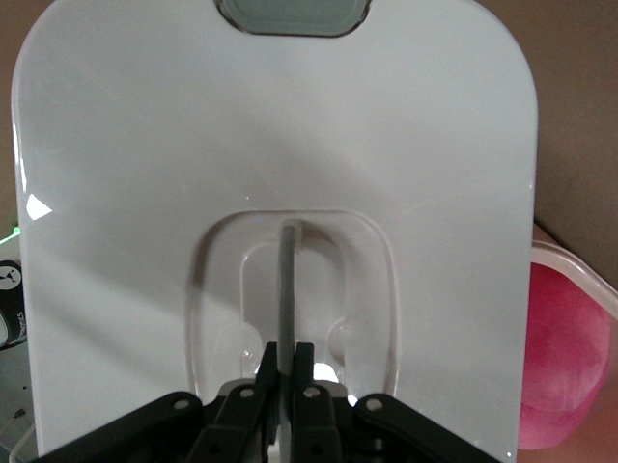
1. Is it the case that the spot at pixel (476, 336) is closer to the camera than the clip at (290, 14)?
No
